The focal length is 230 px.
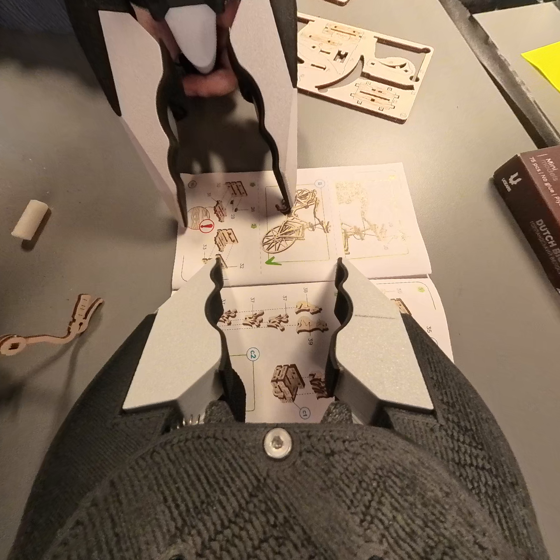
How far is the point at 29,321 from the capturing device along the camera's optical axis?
5.72 inches

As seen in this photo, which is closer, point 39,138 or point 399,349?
point 399,349

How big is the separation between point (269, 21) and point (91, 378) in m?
0.214

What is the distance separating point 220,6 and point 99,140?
0.135 metres

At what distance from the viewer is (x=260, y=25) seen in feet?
0.385

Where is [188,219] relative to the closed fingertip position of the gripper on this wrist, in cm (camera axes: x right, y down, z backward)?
(-6.3, -2.9, -1.1)

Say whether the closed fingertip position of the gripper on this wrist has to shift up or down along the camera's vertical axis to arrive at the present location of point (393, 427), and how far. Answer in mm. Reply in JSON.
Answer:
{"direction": "down", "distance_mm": 49}

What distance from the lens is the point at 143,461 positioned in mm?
47

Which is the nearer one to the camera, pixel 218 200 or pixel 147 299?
pixel 147 299

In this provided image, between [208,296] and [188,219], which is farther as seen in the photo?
[188,219]

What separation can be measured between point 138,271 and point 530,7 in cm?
42.7

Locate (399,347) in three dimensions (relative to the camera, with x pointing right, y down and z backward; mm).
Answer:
(39, 22, -77)

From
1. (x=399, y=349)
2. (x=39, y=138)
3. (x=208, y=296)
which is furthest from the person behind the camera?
(x=39, y=138)

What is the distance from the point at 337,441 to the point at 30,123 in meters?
0.304

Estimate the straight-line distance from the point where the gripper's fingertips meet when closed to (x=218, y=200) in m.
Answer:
0.064

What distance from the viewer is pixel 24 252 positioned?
15.9cm

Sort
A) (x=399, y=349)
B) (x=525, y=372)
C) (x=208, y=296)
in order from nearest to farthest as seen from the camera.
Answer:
(x=399, y=349)
(x=208, y=296)
(x=525, y=372)

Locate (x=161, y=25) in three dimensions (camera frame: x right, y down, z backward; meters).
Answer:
(-0.069, -0.148, -0.137)

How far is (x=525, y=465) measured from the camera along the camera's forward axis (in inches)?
4.73

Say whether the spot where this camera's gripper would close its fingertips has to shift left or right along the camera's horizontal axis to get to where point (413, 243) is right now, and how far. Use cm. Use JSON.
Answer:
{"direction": "right", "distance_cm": 8.9}

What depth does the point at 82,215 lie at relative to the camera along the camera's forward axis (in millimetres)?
167

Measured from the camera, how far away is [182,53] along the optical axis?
0.521ft

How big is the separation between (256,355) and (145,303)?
0.255ft

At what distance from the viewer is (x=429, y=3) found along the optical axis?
0.751 feet

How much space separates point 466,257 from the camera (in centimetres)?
15.4

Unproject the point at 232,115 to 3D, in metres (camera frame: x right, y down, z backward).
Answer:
(-0.039, -0.134, -0.192)

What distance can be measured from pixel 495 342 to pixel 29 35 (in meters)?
0.460
